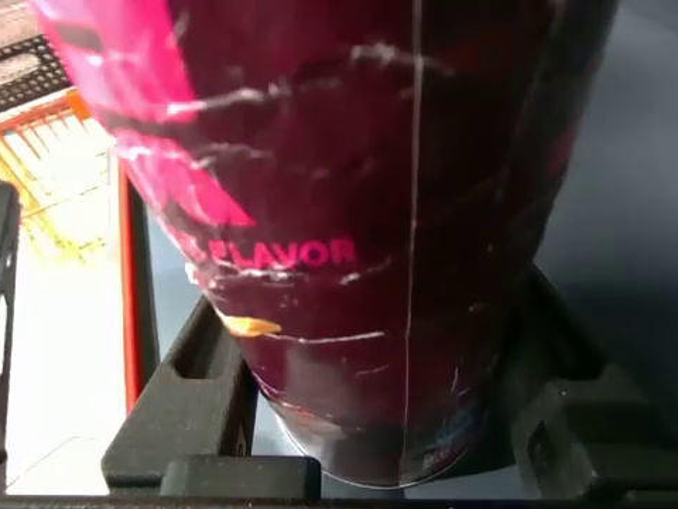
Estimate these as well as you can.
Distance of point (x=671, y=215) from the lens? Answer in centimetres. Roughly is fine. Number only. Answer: 19
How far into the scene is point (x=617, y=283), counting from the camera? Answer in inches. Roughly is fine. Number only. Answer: 7
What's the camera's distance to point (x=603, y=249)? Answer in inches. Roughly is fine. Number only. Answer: 7
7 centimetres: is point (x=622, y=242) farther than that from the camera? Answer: Yes
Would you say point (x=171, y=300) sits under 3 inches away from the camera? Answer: No
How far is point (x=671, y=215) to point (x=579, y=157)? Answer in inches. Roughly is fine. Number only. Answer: 2
